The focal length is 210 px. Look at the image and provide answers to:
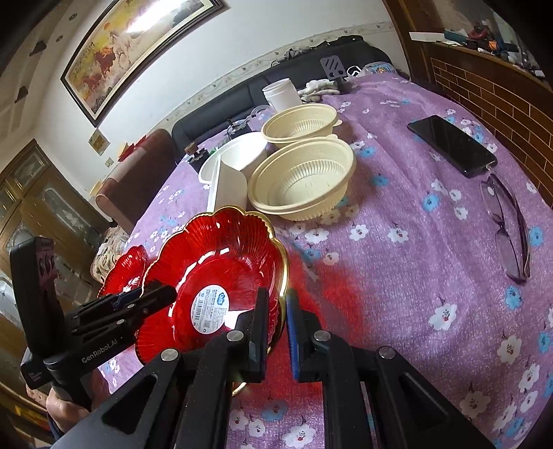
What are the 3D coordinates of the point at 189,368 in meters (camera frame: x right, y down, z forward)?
(-0.032, 0.050, 0.066)

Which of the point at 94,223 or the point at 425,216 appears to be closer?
the point at 425,216

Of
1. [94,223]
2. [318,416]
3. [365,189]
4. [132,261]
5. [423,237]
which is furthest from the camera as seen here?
[94,223]

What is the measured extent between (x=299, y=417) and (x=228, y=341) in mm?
117

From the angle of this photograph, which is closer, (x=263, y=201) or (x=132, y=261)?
(x=263, y=201)

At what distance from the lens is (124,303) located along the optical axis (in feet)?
0.563

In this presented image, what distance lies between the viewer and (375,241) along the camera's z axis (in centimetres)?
19.9

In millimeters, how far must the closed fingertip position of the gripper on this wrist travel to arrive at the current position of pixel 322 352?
59

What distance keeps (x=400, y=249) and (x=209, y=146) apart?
28.80 inches

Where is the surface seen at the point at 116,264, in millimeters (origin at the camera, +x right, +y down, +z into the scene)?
(-355, 58, 384)

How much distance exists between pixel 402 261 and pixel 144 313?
9.19 inches

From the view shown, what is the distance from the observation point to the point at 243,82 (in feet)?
4.323

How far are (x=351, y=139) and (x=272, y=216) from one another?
204mm

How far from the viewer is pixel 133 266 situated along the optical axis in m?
0.380

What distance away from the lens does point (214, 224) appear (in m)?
0.194

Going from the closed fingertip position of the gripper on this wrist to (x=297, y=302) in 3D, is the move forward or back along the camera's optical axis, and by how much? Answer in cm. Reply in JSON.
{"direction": "back", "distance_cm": 2.2}

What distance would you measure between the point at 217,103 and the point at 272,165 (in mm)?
1515

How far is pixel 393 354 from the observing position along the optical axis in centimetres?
6.4

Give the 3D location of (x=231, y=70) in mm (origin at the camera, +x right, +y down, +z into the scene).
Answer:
(-342, -1395, 1331)

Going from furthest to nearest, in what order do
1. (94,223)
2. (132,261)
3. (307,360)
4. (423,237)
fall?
(94,223)
(132,261)
(423,237)
(307,360)

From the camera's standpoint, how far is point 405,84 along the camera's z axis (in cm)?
35.2

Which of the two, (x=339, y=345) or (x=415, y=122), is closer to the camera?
(x=339, y=345)

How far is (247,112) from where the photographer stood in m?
1.384

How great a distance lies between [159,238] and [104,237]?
9.612 feet

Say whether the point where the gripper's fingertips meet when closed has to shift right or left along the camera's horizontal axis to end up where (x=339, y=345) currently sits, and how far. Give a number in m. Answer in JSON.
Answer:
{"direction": "right", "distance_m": 0.025}

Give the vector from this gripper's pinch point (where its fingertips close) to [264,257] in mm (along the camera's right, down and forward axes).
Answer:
(-8, -22, 33)

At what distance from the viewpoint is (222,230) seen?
19.2 centimetres
